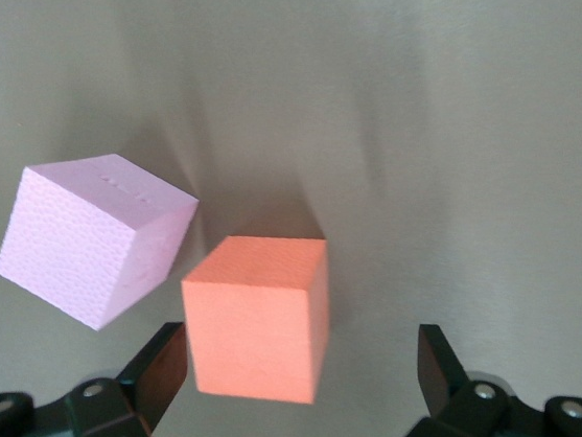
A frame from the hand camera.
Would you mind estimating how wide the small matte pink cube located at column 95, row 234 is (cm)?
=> 9.1 cm
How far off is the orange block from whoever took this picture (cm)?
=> 18.4 cm
